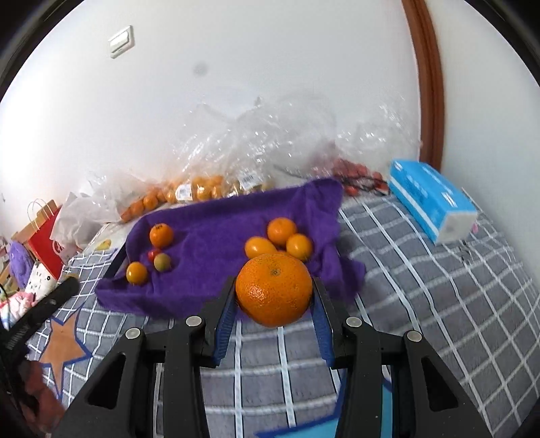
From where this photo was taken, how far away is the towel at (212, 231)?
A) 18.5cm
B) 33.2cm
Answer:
B
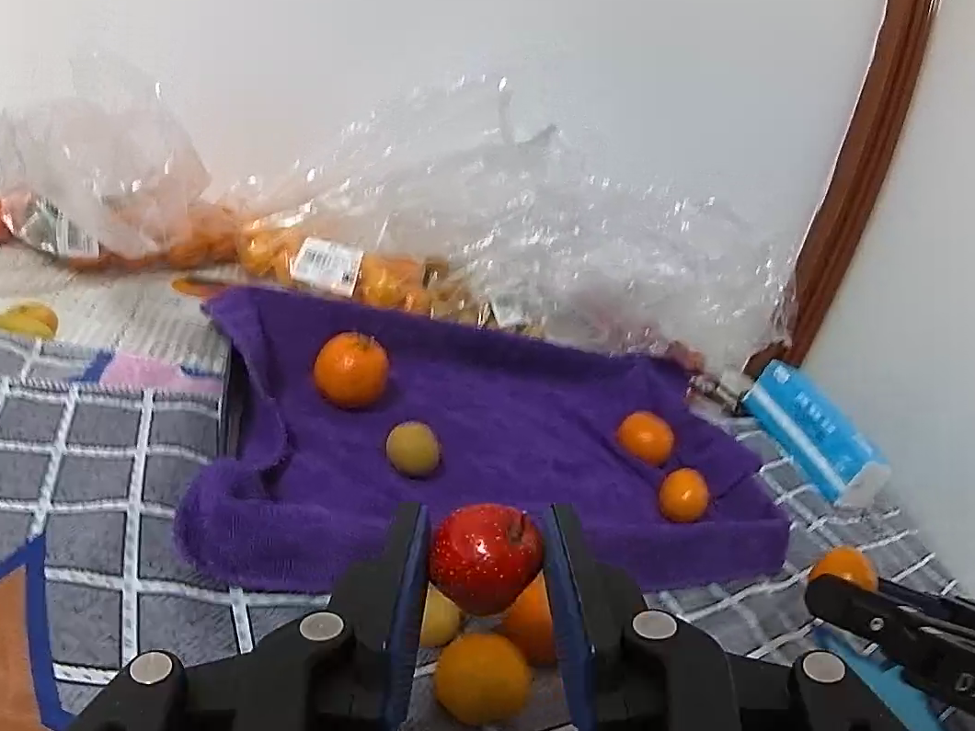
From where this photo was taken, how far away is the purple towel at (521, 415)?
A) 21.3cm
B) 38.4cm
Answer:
B
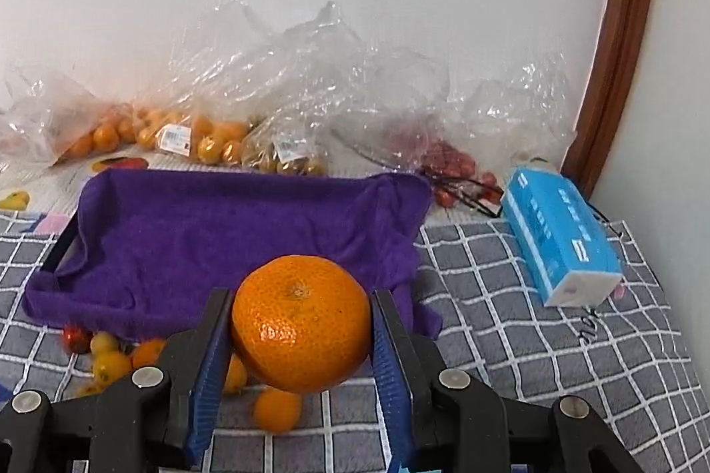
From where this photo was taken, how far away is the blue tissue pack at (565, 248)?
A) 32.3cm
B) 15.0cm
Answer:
A
